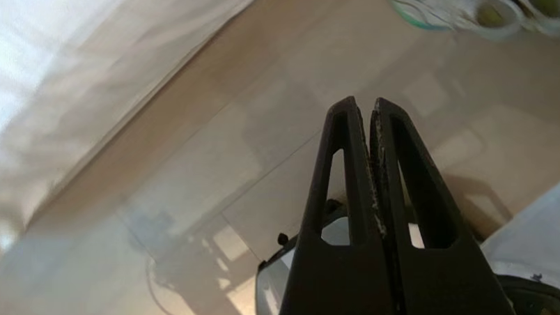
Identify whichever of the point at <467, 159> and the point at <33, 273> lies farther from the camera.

the point at <33, 273>

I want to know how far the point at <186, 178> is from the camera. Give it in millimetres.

1272mm

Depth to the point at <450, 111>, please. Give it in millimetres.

1009mm

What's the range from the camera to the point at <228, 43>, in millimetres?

1107mm

